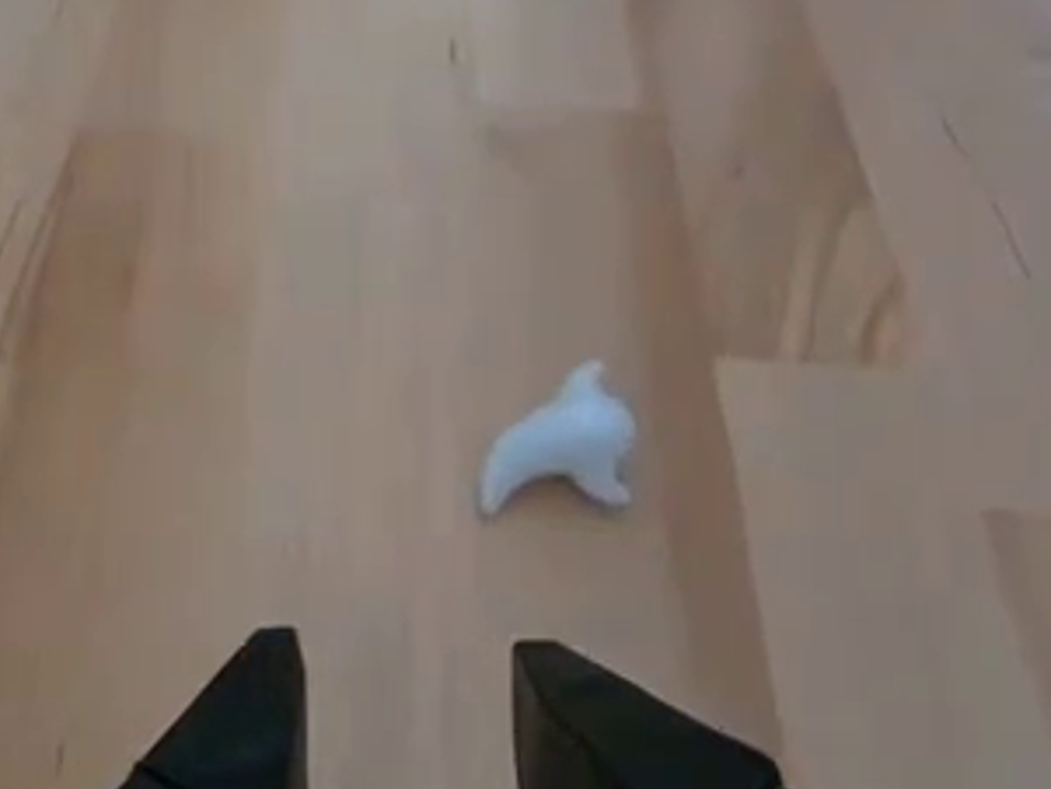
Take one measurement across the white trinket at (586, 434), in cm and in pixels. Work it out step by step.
True size ≈ 2.6 cm
Opposite edges: (494, 440), (637, 432)
Size in the image = √((637 - 494)² + (440 - 432)²) = 143 px
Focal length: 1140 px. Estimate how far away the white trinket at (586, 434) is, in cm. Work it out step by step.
Distance from the camera = focal length · true size / size in the image = 1140 · 2.6 / 143 = 20.7 cm
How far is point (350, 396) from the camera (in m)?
0.220
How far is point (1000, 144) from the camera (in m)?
0.275
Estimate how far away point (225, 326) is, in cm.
22.8
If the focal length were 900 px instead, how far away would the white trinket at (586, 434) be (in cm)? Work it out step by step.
Distance from the camera = focal length · true size / size in the image = 900 · 2.6 / 143 = 16.4 cm
